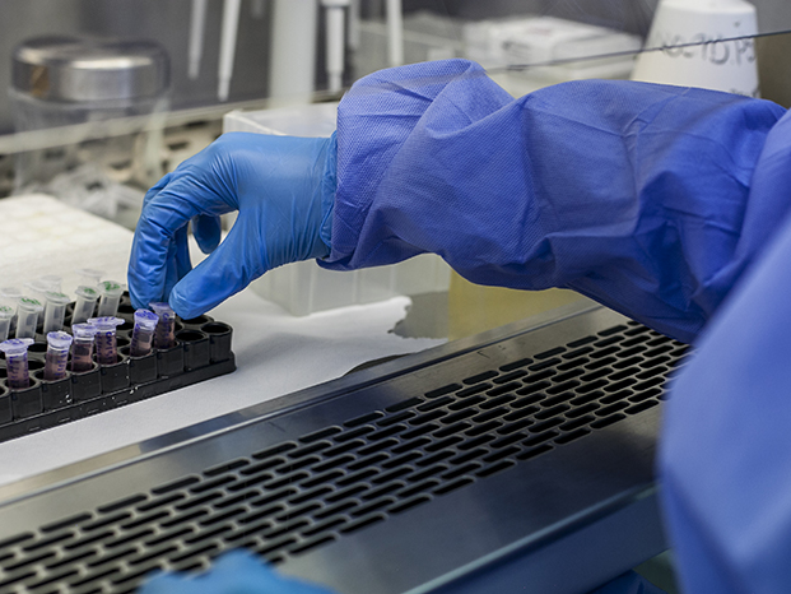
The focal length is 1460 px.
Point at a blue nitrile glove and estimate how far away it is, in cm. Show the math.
Location: (259, 230)
Edge pixels: (131, 286), (333, 153)
Size in the image = √((333 − 131)² + (286 − 153)²) = 242 px
True size ≈ 14.1 cm
Distance from the camera = focal length × true size ÷ size in the image = 1460 × 14.1 ÷ 242 = 85.1 cm
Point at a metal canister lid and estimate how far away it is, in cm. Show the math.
Location: (89, 69)
Edge pixels: (13, 66), (167, 72)
Size in the image = √((167 − 13)² + (72 − 66)²) = 154 px
True size ≈ 11.9 cm
Distance from the camera = focal length × true size ÷ size in the image = 1460 × 11.9 ÷ 154 = 112.8 cm
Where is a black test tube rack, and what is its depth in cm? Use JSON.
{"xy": [47, 395], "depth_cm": 79.0}
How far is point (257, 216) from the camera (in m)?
0.850
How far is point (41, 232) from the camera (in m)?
0.950
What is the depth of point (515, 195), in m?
0.783
